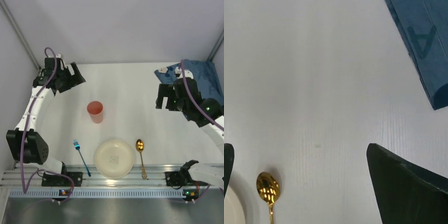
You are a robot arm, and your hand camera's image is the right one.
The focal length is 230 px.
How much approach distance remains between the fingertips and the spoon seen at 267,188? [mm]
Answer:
The approach-axis offset between the TCP and the spoon seen at 267,188 is 77 mm.
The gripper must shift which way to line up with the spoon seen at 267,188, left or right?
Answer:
To line up with the spoon seen at 267,188, the gripper must shift left.
